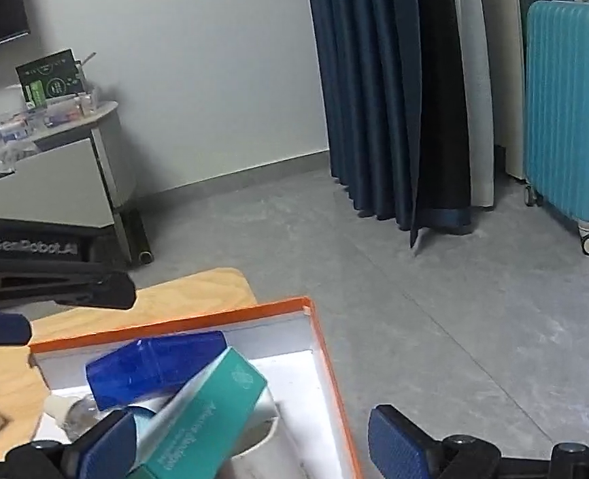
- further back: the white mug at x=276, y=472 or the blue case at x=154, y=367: the blue case
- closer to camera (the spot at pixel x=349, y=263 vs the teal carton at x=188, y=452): the teal carton at x=188, y=452
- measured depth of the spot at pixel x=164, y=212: 1.76 m
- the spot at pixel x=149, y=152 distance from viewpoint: 1.69 m
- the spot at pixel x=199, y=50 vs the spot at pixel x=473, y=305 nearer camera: the spot at pixel x=473, y=305
